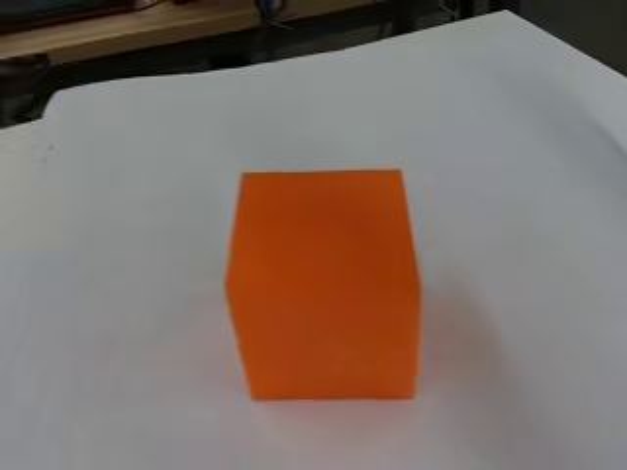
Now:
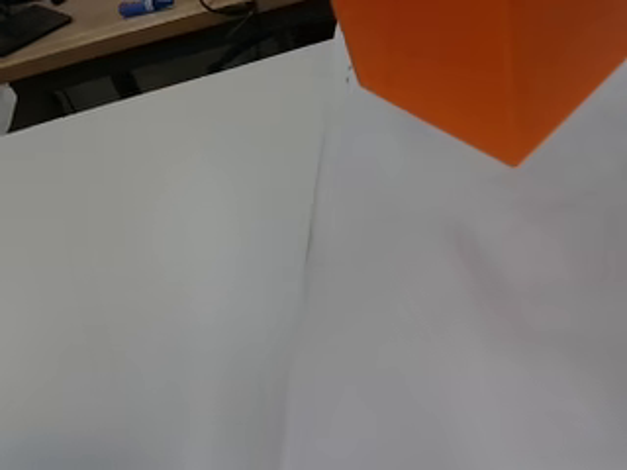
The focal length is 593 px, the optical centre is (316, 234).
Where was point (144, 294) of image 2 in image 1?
out of view
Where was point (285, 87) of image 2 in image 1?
[43, 157]
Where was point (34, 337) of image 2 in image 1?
out of view
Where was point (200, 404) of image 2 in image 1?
out of view
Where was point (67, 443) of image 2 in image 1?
out of view
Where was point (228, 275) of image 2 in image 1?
out of view
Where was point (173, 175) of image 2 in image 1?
out of view
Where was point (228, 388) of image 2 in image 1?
out of view
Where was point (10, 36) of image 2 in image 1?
out of view
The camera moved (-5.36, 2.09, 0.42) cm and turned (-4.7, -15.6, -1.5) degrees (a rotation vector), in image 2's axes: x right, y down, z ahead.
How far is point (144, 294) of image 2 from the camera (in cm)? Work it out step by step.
Same point in image 1: out of view, so can't triangulate
Depth by eye: about 38.1 cm
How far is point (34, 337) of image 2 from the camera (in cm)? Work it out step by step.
Same point in image 1: out of view, so can't triangulate
Depth by eye: about 37.6 cm
